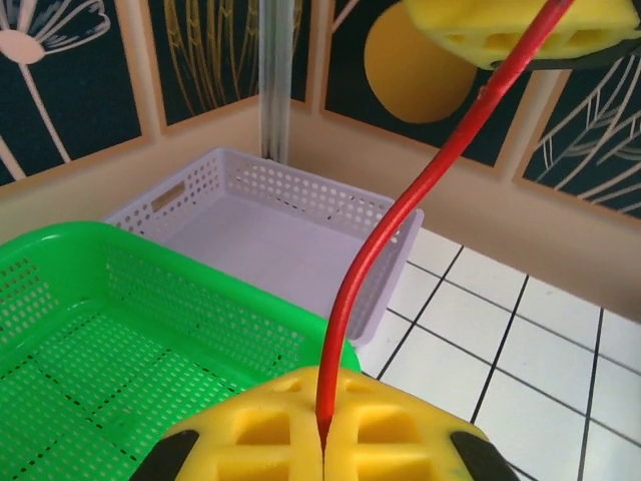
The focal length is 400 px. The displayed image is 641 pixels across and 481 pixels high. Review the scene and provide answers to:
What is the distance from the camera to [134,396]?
1.247 feet

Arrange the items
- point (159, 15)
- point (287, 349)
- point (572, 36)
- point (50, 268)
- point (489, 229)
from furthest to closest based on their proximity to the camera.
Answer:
point (489, 229), point (159, 15), point (50, 268), point (287, 349), point (572, 36)

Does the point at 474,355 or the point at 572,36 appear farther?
the point at 474,355

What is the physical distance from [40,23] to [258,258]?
352 mm

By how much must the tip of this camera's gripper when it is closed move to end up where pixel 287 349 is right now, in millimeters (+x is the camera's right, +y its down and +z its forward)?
(-30, 65, 277)

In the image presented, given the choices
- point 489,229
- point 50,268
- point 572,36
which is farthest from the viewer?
point 489,229

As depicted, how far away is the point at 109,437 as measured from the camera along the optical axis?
1.147 ft

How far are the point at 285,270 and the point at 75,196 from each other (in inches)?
11.55

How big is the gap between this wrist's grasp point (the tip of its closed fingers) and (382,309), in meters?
0.308

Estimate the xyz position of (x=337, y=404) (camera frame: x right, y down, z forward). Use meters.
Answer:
(0.003, 0.030, 0.073)

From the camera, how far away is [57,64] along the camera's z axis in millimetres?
435

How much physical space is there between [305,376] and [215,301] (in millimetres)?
318

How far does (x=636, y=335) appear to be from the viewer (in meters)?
0.508

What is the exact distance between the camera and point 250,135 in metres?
0.761

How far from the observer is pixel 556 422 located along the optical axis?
40.4 centimetres

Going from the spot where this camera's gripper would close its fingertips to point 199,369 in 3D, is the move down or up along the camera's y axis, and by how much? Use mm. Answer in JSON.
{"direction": "down", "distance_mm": 97}

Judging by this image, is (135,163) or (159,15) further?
(135,163)

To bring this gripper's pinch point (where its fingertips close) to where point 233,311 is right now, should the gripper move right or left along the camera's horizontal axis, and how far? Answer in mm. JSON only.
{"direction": "left", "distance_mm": 83}

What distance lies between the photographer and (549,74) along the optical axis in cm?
50.0

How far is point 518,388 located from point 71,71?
617 mm

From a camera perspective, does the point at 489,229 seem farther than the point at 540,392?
Yes

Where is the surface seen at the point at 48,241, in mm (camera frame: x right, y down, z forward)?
(-282, -2, 410)

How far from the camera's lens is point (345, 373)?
87 millimetres

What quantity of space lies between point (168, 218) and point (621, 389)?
1.955 feet

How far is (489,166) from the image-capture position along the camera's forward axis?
1.955ft

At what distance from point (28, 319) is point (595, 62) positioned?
0.506m

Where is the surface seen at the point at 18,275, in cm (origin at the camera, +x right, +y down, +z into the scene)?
(-30.3, 3.3, 39.5)
